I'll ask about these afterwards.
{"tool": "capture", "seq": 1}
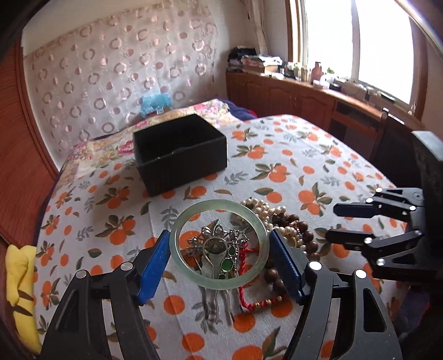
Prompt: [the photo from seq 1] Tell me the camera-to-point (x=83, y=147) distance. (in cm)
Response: 97.4 cm

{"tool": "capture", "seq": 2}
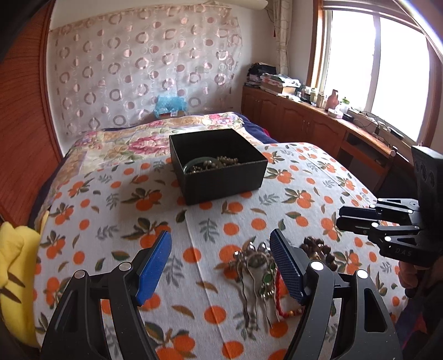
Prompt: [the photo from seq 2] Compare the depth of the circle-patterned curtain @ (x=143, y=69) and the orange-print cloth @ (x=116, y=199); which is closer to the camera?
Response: The orange-print cloth

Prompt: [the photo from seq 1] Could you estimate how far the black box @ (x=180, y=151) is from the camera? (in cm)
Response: 20.9 cm

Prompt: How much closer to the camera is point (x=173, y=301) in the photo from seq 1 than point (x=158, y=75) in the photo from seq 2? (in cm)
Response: 139.2 cm

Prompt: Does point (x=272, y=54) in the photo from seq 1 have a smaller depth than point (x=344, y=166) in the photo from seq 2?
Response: Nope

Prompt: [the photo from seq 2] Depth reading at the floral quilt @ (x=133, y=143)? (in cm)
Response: 99.4 cm

